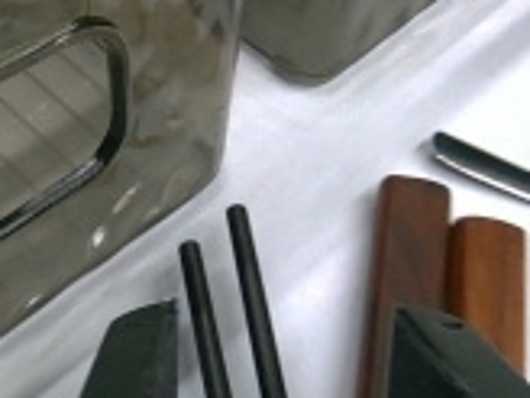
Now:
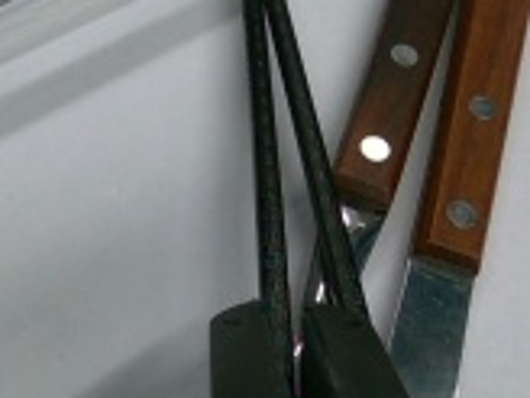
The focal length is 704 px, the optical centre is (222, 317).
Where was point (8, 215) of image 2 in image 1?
out of view
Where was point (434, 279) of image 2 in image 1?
out of view
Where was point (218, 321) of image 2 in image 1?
on the gripper
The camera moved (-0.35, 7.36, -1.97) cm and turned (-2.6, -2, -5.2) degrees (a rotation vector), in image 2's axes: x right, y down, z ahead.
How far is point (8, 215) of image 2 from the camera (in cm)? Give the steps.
Match in image 1: out of view, so can't triangulate
Depth by eye ~ 13.6 cm
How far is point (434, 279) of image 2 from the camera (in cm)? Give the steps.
Match in image 1: out of view, so can't triangulate
Depth by eye ~ 13.3 cm
